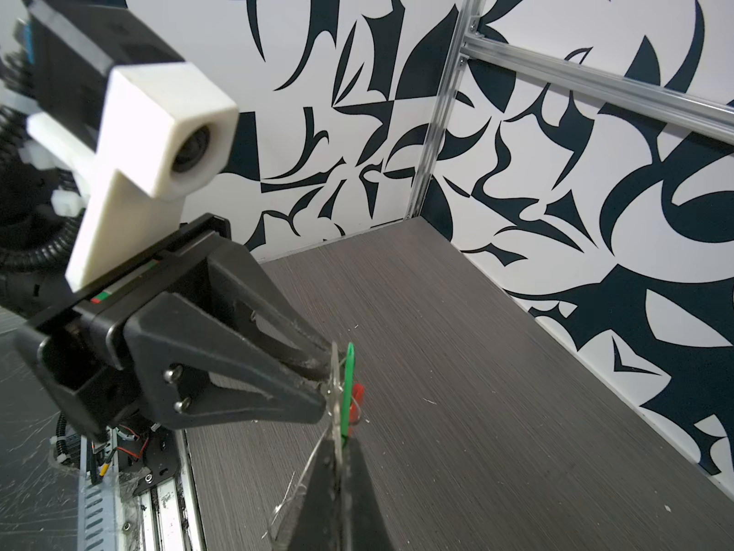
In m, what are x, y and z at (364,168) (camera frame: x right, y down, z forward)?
(-0.011, -0.259, 0.803)

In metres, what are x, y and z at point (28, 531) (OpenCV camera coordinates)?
(-0.409, 0.290, 0.329)

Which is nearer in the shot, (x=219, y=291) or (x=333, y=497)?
(x=333, y=497)

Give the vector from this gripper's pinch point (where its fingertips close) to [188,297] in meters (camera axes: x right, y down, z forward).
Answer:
(-0.075, -0.042, 0.045)

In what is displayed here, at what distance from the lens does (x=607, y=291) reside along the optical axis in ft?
2.05

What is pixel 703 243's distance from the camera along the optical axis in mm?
509

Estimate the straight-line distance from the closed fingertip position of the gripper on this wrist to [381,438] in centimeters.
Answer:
43.6

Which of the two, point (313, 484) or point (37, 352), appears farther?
point (37, 352)

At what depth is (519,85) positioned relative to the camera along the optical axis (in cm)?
66.0

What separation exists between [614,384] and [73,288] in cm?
82.9

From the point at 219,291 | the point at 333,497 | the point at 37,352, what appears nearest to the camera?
the point at 333,497

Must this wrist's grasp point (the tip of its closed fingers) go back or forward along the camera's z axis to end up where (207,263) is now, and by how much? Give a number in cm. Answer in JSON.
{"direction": "forward", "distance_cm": 5.0}

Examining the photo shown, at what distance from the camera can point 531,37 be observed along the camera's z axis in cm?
61.9

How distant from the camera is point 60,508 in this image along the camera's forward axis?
1.145 ft

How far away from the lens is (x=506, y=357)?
0.64 meters

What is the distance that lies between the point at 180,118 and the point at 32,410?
605 mm

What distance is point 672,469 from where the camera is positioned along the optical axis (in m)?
0.54

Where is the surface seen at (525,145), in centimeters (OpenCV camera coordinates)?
(32.7, -25.4, 68.3)

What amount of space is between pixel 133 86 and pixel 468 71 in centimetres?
82.8

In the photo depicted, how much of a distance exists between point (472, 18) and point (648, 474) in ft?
2.79

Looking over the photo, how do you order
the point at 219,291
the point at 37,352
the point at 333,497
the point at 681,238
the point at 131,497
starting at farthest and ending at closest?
the point at 681,238, the point at 131,497, the point at 219,291, the point at 37,352, the point at 333,497

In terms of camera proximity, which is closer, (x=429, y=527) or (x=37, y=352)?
(x=37, y=352)

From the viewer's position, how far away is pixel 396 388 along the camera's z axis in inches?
21.61

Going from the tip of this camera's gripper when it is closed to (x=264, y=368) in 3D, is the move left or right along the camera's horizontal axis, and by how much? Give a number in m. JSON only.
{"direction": "left", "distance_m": 0.031}

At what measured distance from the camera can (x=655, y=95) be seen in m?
0.49

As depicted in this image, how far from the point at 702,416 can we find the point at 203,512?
0.78 m

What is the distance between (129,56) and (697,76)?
67.4 cm
